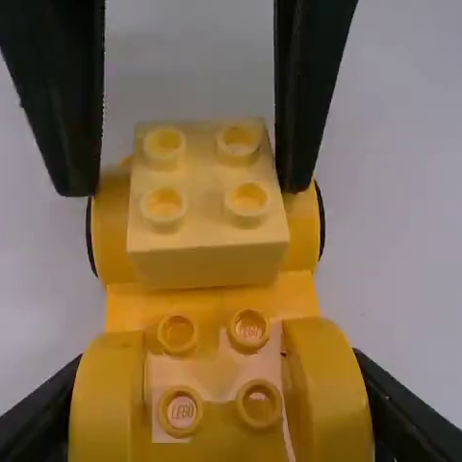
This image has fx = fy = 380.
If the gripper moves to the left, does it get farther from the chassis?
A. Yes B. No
B
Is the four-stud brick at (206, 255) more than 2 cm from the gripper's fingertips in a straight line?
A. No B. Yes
B
